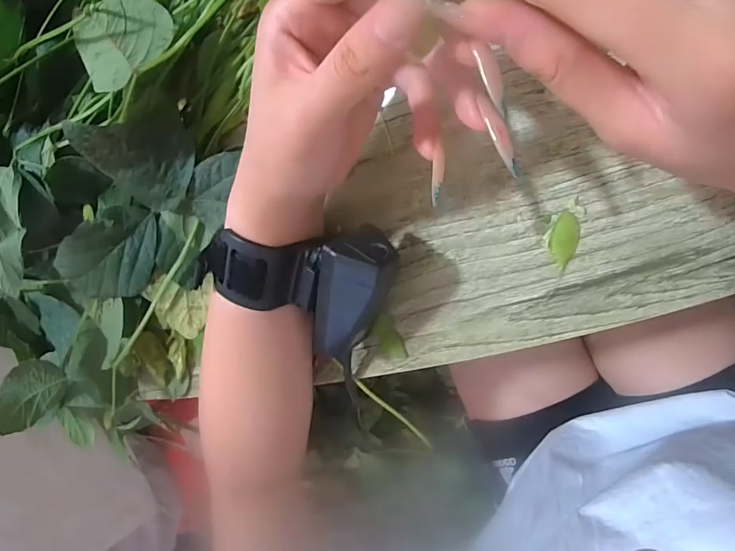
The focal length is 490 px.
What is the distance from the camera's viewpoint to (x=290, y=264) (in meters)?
0.24

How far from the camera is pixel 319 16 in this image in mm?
160

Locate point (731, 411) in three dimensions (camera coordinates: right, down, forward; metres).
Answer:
(0.303, 0.129, 0.324)

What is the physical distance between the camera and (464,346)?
0.27m

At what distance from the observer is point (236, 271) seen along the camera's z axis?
0.23m

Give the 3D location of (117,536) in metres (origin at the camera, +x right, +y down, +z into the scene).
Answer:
(-0.330, 0.328, 0.493)

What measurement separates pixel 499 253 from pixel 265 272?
0.12 m

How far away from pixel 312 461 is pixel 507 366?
0.72m

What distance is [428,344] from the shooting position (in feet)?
0.90

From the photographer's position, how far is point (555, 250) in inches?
9.04

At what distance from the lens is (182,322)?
0.33 meters

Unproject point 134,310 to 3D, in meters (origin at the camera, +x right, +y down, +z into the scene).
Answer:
(-0.181, 0.030, 0.347)

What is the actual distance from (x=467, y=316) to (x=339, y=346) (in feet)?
0.23

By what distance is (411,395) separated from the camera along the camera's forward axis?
0.97 metres

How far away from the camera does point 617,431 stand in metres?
0.36
